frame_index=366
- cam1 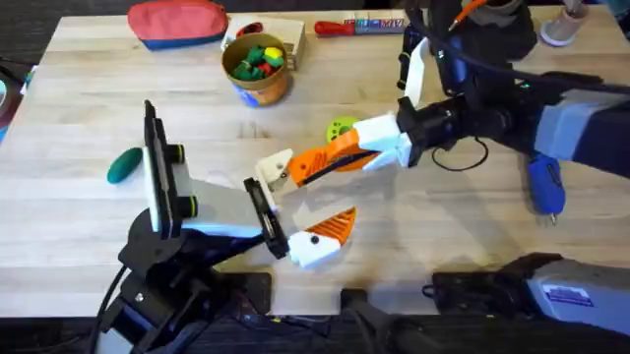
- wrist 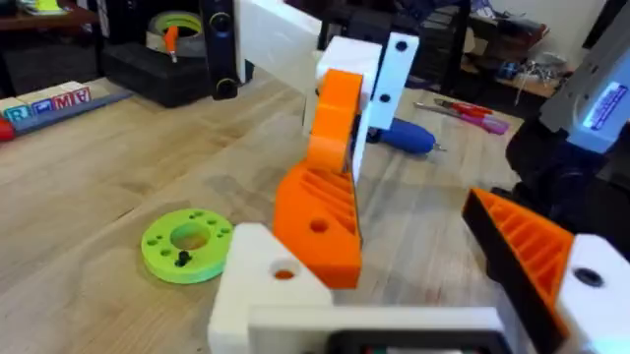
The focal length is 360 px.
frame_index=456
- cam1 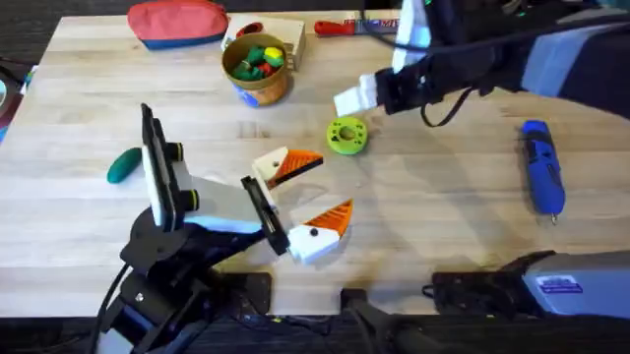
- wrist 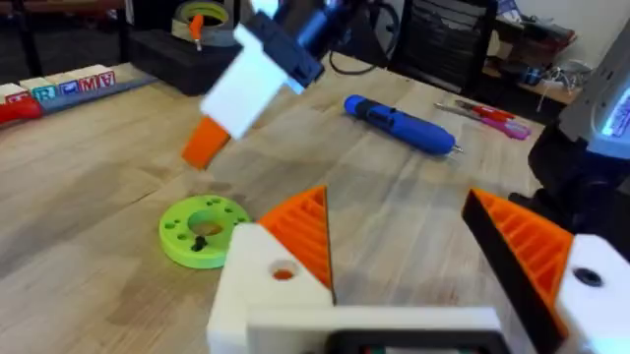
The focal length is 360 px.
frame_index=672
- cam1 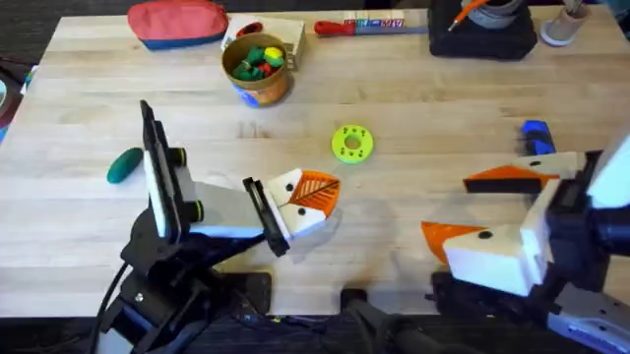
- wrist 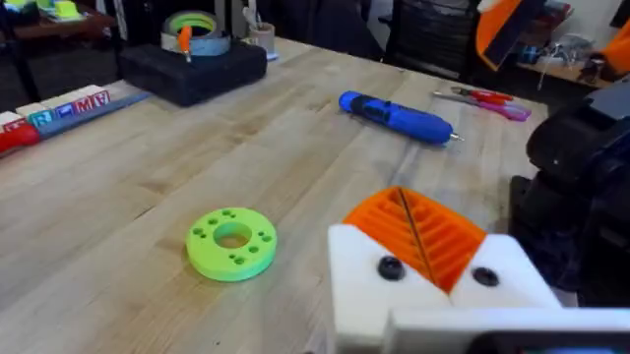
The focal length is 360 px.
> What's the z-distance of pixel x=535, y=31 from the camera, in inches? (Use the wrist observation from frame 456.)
68.5 inches
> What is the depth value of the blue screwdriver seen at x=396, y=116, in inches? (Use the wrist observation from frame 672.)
23.8 inches
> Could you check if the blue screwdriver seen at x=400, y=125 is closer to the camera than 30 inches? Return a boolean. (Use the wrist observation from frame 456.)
true
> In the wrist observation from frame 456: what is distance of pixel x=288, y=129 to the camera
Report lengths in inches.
23.1 inches
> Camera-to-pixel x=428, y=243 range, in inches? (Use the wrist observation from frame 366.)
17.1 inches
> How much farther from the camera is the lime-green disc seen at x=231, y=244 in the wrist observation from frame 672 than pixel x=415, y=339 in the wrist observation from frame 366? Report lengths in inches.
11.3 inches
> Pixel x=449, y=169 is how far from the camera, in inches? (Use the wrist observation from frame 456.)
22.8 inches
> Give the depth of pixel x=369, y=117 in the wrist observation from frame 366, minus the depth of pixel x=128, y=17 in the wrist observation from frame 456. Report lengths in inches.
-86.2 inches
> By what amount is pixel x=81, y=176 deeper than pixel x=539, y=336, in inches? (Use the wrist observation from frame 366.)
13.0 inches
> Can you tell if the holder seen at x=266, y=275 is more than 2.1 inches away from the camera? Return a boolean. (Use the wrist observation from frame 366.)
true
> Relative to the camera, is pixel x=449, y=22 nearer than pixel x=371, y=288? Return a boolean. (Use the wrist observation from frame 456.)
false
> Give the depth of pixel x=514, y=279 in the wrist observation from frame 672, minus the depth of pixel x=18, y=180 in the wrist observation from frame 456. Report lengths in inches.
-10.8 inches
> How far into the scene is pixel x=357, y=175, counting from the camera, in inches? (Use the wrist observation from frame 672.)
20.0 inches
